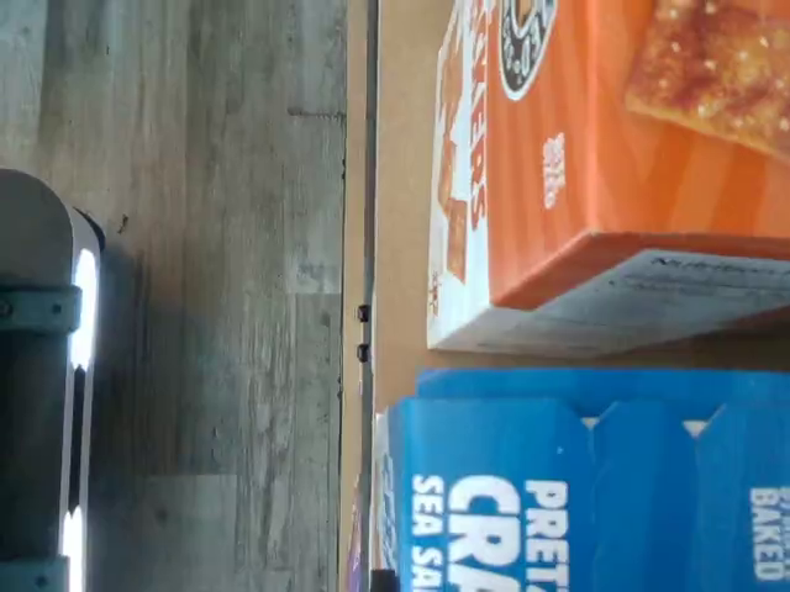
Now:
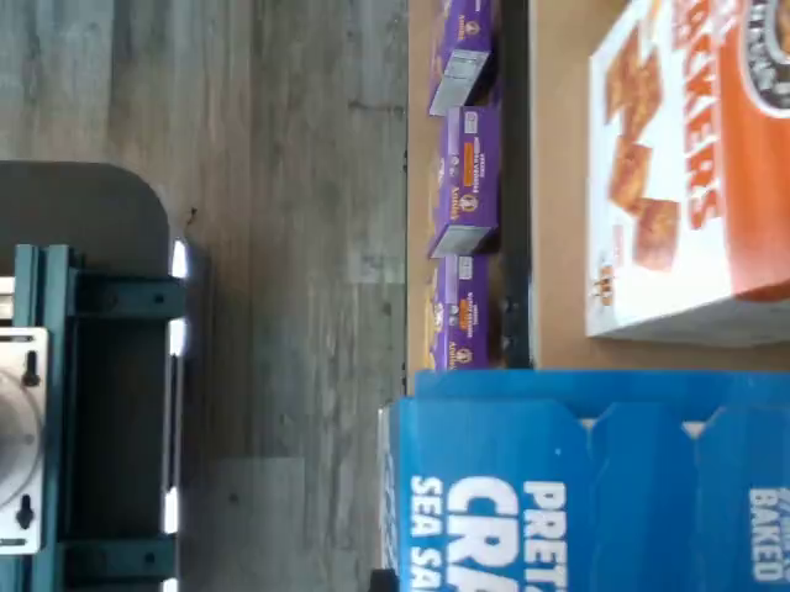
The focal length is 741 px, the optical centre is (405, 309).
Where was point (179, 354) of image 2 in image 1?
[87, 366]
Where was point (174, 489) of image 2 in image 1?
[78, 507]
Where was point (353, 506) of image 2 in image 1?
[287, 523]
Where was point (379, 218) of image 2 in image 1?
[318, 227]
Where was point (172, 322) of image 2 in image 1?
[72, 333]
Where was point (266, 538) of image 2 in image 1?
[195, 557]
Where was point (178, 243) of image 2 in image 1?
[85, 252]
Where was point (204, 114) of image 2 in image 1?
[138, 119]
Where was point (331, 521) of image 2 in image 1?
[264, 539]
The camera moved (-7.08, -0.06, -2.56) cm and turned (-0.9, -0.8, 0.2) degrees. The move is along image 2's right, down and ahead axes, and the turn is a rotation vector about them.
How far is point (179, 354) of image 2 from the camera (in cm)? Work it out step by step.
Match in image 1: (87, 366)
Lens distortion: small
Without the rotation = (87, 366) rotated by (0.9, 0.8, -0.2) degrees = (100, 355)
Parallax in x = 100 - 179 = -79 px
Pixels from centre = 100 - 405 = -305 px
Depth = (focal length * move right - pixels from centre * move ahead) / parallax = (741 * (-7.08) - (-305) * (-2.56)) / (-79) = (-5246.28 - 780.8) / (-79) = -6027.08 / (-79) = 76.3 cm
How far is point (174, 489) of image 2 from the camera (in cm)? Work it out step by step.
Match in image 1: (78, 507)
Lens distortion: small
Without the rotation = (78, 507) rotated by (0.9, 0.8, -0.2) degrees = (92, 495)
Parallax in x = 92 - 174 = -82 px
Pixels from centre = 92 - 405 = -313 px
Depth = (focal length * move right - pixels from centre * move ahead) / parallax = (741 * (-7.08) - (-313) * (-2.56)) / (-82) = (-5246.28 - 801.28) / (-82) = -6047.56 / (-82) = 73.8 cm
